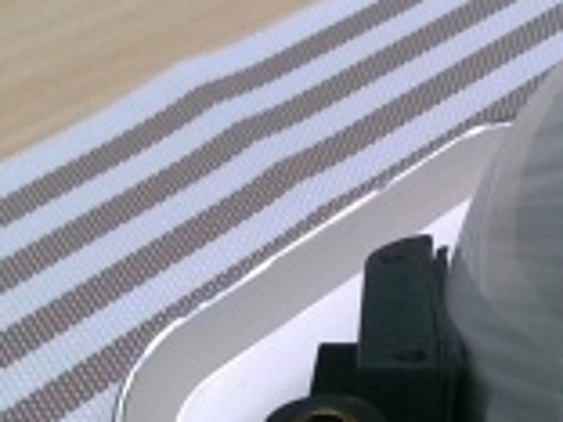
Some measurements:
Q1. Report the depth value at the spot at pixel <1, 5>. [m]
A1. about 0.325 metres

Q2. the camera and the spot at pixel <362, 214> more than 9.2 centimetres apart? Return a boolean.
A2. true

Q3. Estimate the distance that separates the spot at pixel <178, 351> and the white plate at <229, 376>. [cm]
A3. about 1.5 centimetres

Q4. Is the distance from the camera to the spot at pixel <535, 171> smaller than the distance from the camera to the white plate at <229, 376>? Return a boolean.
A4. true

